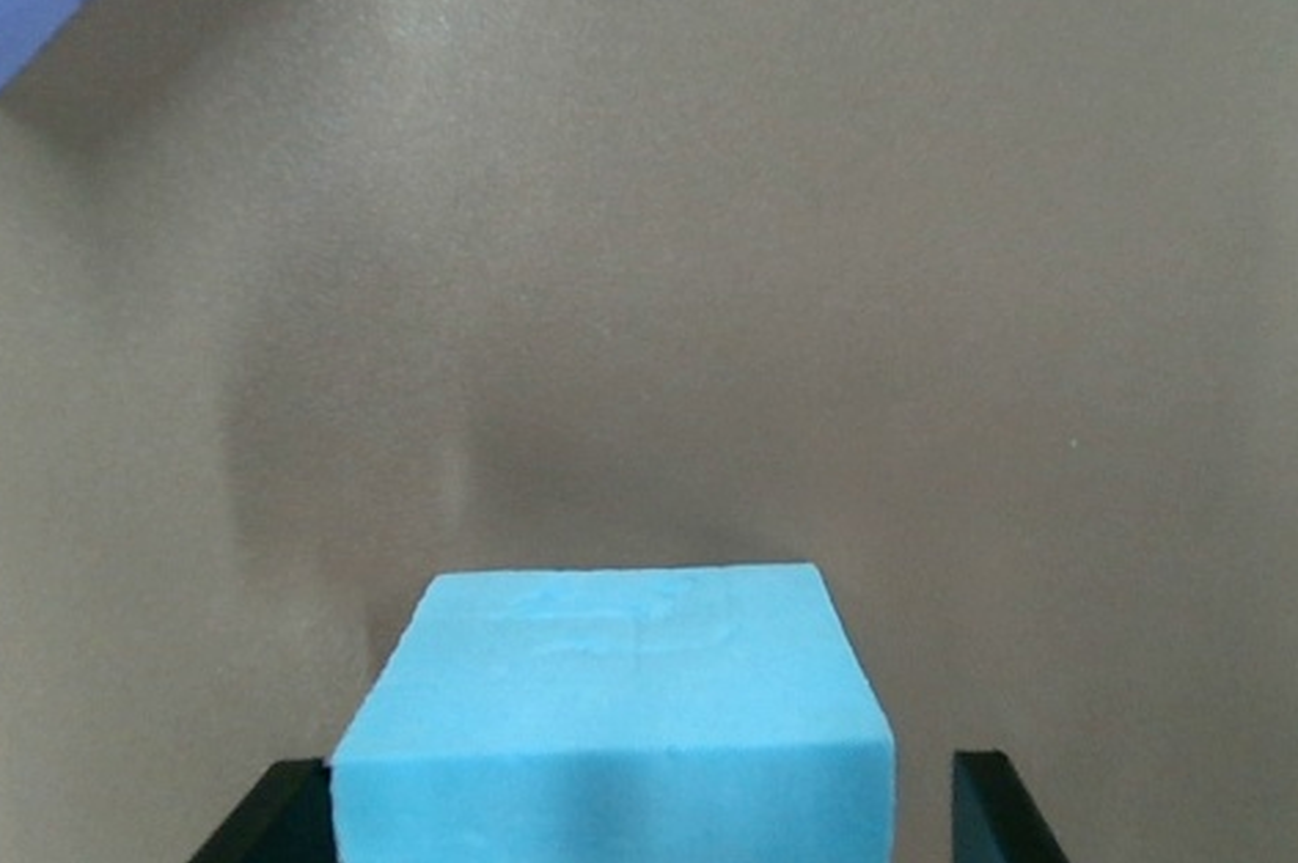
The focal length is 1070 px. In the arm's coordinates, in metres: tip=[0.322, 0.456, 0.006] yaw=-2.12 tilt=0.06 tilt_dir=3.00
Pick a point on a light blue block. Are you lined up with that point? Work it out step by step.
Light blue block: pixel (617, 779)
Going straight down, the gripper lands at: (643, 773)
Error right in the picture: about 0.000 m
Error up in the picture: about 0.027 m
Picture right, in the arm's axes = (cos(yaw), sin(yaw)) = (cos(-2.12), sin(-2.12)) = (-0.522, -0.853)
Picture up, in the arm's axes = (-sin(yaw), cos(yaw)) = (0.853, -0.522)
Move = error right * picture right + error up * picture up = 0.000 * (-0.522, -0.853) + 0.027 * (0.853, -0.522) = (0.023, -0.014) m
Goal = tip + move = (0.322, 0.456) + (0.023, -0.014) = (0.345, 0.442) m
Distance to move = sqrt(0.023^2 + (-0.014)^2) = 0.027 m
Lined up (within 0.02 m)? 0.027 >= 0.02, so no
